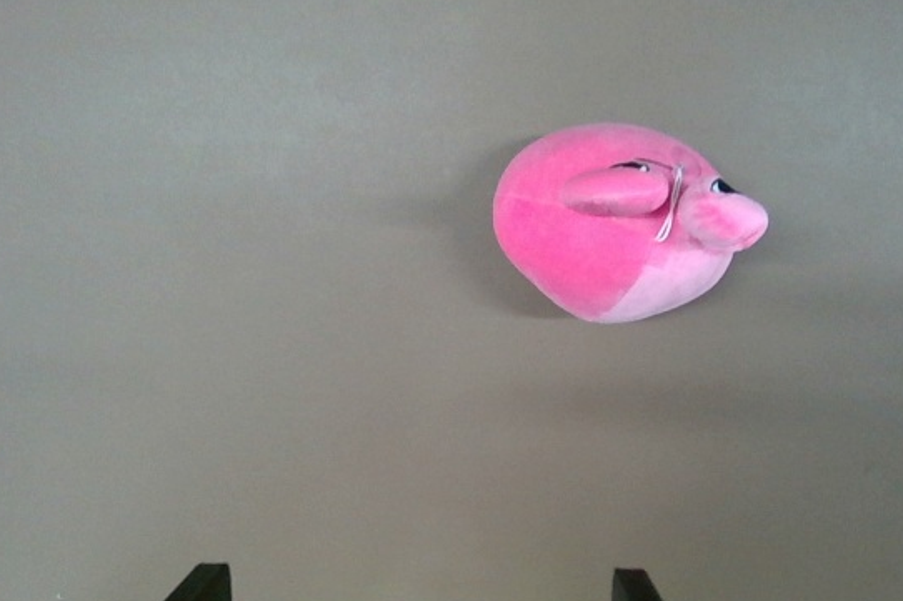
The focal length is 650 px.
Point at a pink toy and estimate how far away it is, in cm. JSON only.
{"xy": [615, 217], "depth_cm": 41.7}
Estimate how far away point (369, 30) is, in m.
0.543
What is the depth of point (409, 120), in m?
0.559
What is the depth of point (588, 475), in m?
0.627
